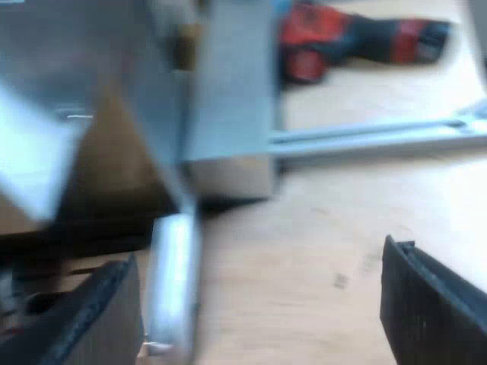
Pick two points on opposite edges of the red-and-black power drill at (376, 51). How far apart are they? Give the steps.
Real size ~ 17.8 cm
Edges: (280, 38), (434, 60)
Size in pixels = sqrt((434 - 280)**2 + (60 - 38)**2) = 156 px
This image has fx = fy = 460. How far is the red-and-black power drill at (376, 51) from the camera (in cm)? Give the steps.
Depth = focal length * real size / size in pixels = 460 * 17.8 / 156 = 52.5 cm
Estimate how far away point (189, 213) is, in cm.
43.5
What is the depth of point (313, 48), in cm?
52.3
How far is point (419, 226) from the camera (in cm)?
43.7
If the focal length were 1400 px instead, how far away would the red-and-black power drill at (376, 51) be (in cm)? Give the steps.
Depth = focal length * real size / size in pixels = 1400 * 17.8 / 156 = 159.7 cm
